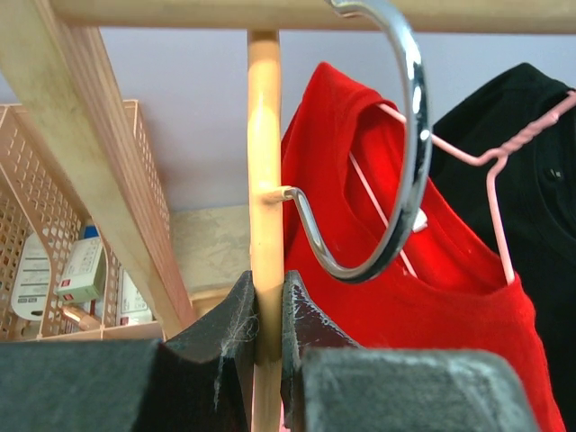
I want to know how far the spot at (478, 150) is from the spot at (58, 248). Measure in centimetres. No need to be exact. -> That's roughly 64 centimetres.
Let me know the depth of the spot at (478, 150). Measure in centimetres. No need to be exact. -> Close to 46 centimetres.
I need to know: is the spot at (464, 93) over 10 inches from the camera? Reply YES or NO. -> YES
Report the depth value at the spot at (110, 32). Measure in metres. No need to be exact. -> The spot at (110, 32) sits about 0.42 metres away.
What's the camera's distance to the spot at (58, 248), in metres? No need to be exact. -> That's 0.55 metres.
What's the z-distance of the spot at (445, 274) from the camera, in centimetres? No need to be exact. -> The depth is 25 centimetres.
